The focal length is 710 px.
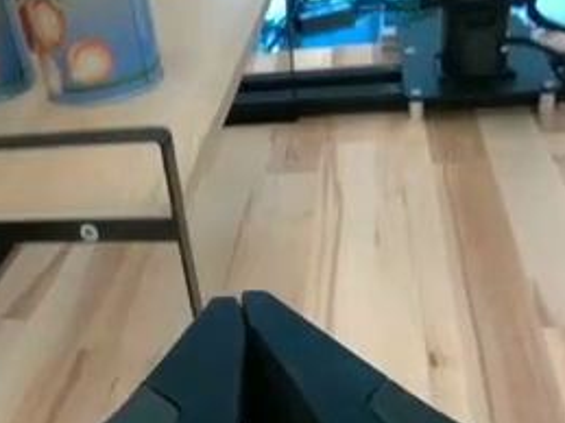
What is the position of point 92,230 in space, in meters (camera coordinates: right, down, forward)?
(-0.074, 0.007, 0.267)

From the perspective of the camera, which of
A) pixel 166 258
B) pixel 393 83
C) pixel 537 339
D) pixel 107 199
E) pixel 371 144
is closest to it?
pixel 107 199

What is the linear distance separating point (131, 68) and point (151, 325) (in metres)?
0.17

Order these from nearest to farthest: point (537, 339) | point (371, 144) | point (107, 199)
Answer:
point (107, 199) → point (537, 339) → point (371, 144)

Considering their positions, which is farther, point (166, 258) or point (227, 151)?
point (227, 151)

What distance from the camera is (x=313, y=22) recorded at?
274.7 cm

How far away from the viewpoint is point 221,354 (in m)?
0.08

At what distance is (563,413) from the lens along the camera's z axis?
36.6 cm

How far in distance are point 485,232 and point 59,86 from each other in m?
0.30

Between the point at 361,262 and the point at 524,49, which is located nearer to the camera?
the point at 361,262

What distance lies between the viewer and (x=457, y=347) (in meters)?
0.41

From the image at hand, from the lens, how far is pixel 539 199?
1.739 feet

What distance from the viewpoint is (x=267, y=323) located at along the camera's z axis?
9.5 centimetres

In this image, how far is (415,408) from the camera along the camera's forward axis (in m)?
0.07

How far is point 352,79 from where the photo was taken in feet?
2.31

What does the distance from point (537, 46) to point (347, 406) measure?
26.82 inches

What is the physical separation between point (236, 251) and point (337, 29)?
238.3cm

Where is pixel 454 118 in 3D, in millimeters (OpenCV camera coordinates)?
(147, -81, 648)

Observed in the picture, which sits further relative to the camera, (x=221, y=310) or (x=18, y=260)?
(x=18, y=260)

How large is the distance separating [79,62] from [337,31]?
2.52 metres

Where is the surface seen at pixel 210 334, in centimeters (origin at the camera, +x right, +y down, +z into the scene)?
(-0.9, 1.5, 8.9)

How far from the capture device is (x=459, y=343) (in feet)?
1.35

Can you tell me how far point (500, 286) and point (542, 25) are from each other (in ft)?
1.03
